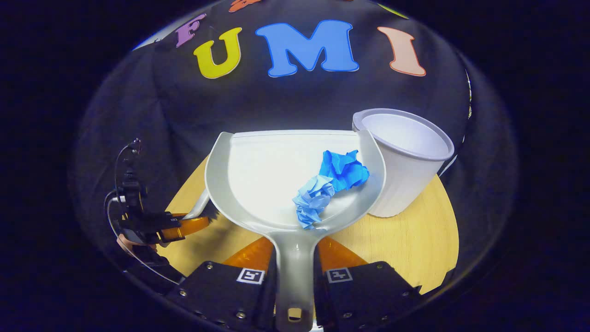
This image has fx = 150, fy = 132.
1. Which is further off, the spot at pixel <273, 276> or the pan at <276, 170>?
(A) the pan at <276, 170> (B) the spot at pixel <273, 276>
A
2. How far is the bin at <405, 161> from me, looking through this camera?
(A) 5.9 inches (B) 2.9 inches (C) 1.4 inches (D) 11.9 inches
A
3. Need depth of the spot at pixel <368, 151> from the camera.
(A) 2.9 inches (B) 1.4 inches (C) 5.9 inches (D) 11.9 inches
C
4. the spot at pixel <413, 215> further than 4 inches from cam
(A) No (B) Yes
B
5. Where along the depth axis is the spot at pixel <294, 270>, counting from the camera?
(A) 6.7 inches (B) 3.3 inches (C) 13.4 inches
B
